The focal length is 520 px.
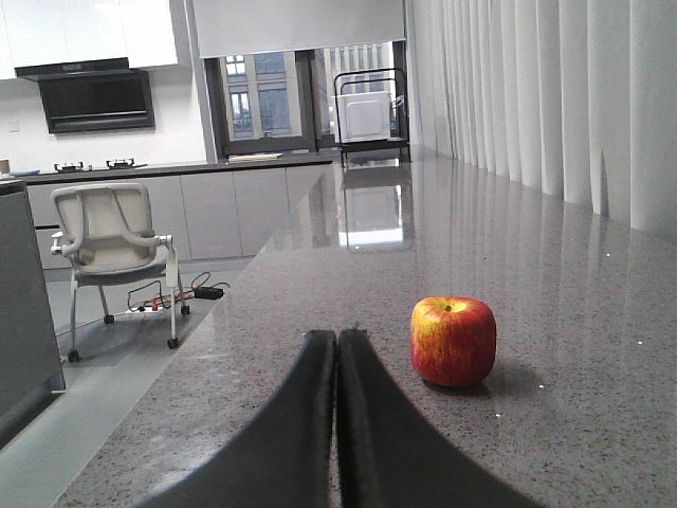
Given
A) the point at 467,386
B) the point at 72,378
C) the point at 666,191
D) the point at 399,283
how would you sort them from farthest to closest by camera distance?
the point at 72,378, the point at 666,191, the point at 399,283, the point at 467,386

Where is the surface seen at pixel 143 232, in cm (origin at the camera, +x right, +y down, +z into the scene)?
(-93.6, -2.2, 251.5)

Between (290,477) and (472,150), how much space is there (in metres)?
2.193

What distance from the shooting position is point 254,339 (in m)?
0.542

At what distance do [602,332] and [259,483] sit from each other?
49.5cm

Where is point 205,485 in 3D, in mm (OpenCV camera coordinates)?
(-17, 31, 66)

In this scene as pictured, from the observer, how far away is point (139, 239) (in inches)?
98.12

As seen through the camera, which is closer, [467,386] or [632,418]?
[632,418]

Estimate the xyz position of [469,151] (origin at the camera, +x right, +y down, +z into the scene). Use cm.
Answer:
(55.8, -36.3, 223.1)

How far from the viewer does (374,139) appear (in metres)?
2.655

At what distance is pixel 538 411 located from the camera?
0.367 meters

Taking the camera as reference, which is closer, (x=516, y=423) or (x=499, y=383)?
(x=516, y=423)

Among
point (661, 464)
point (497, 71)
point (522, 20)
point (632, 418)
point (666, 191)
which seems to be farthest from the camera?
point (497, 71)

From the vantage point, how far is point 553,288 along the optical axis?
2.028 feet

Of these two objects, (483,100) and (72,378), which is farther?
(72,378)

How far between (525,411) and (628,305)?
0.255 meters

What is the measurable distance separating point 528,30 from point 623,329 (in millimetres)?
1044

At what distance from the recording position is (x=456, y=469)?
0.072m

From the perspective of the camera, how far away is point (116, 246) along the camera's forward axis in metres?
2.518

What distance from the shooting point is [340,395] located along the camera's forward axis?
101 millimetres

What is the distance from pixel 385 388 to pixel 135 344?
2862 millimetres

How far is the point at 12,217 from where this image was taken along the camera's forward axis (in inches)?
78.77

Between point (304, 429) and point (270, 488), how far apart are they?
1.6 cm
